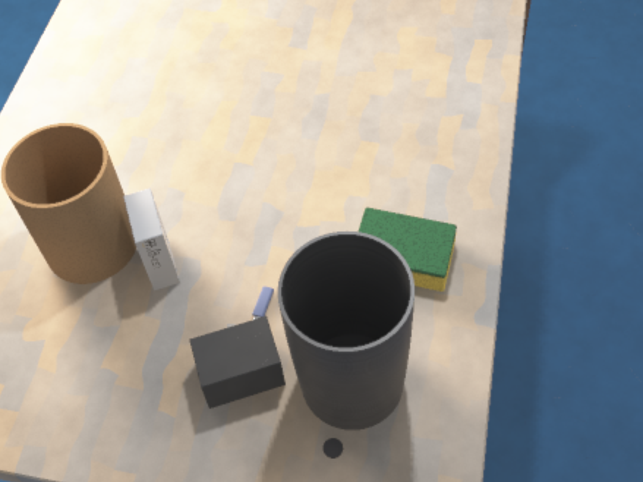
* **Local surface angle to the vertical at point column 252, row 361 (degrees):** 89
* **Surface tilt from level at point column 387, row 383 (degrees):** 88
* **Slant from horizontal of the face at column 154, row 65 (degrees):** 0
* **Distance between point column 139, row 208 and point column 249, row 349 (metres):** 0.191
